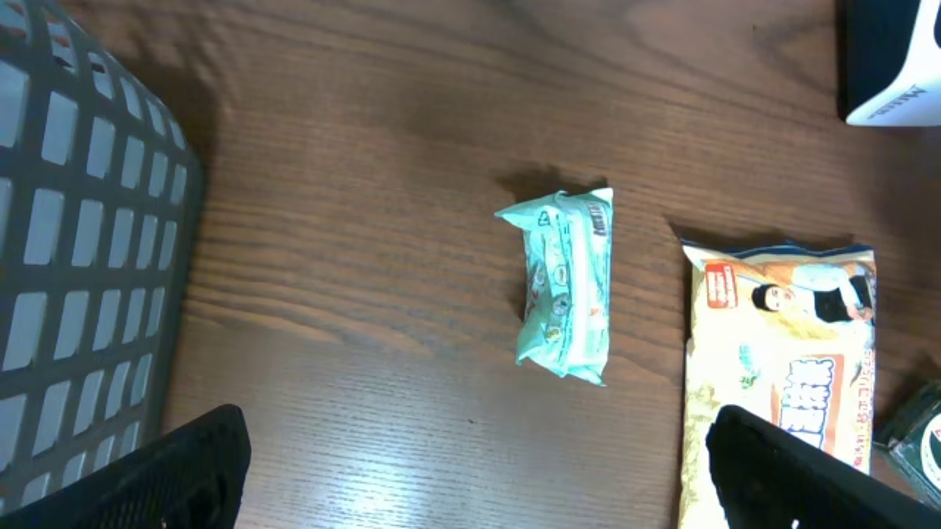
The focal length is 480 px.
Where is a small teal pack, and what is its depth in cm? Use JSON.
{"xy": [563, 221], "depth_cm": 28.1}
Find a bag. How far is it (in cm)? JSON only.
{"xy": [782, 343], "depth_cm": 29.2}
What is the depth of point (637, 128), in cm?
33.1
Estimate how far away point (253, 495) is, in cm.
30.2
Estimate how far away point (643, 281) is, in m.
0.33
